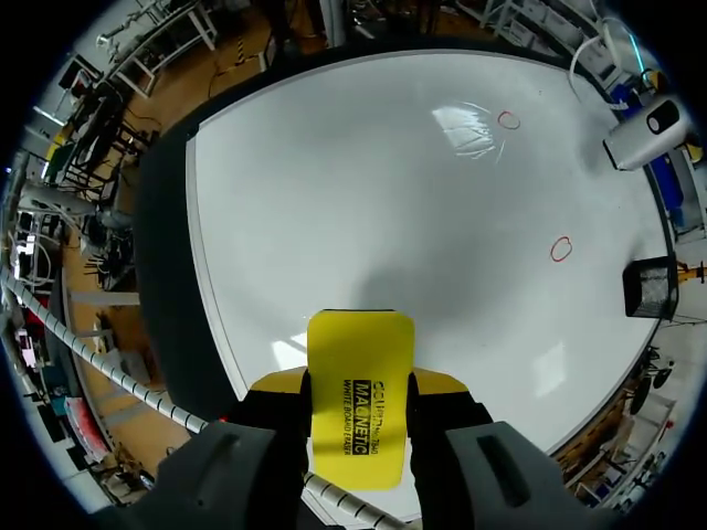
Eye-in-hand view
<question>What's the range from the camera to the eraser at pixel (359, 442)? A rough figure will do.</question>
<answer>~9 centimetres</answer>
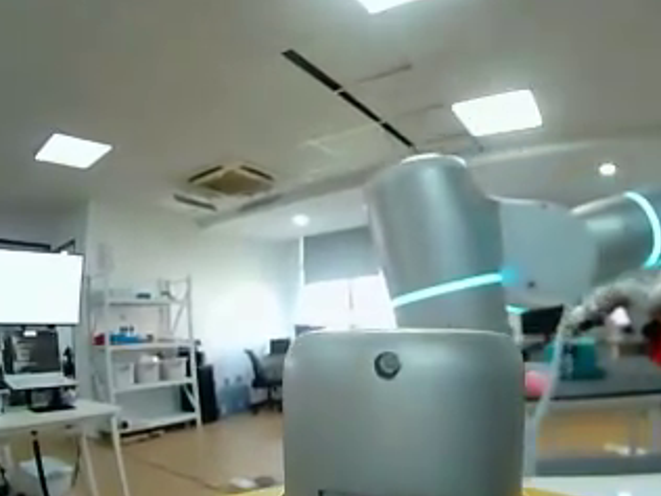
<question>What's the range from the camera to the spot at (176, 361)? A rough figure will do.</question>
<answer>~474 centimetres</answer>
